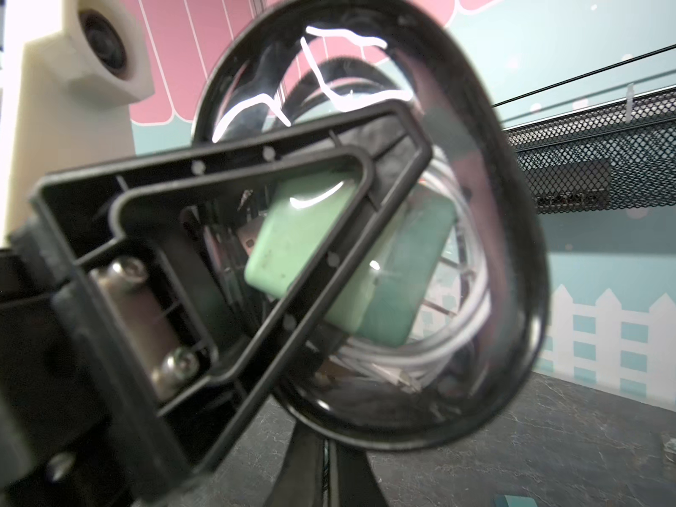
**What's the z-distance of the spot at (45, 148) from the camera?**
76 millimeters

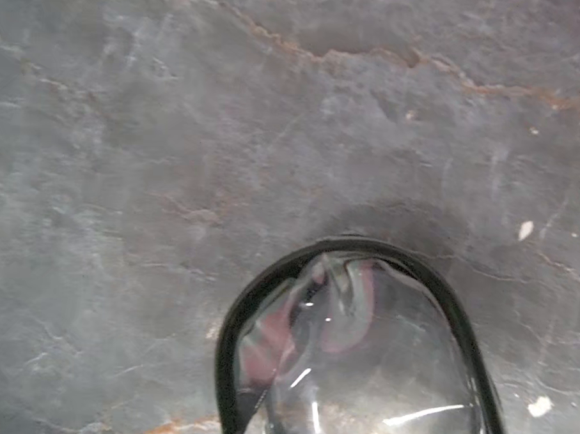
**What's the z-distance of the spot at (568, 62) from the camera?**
129 millimeters

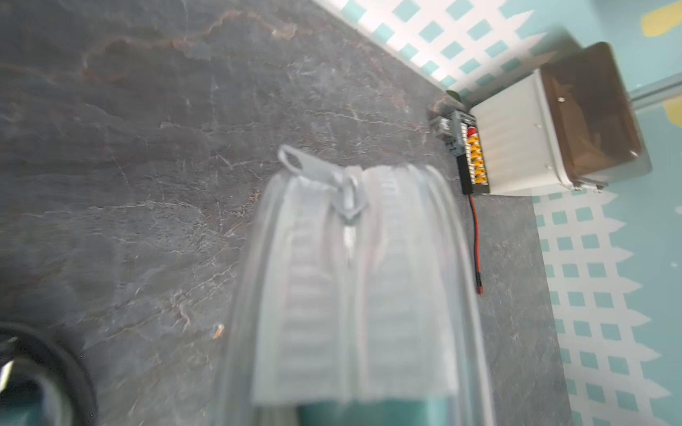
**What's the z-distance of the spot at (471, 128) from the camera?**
465 millimeters

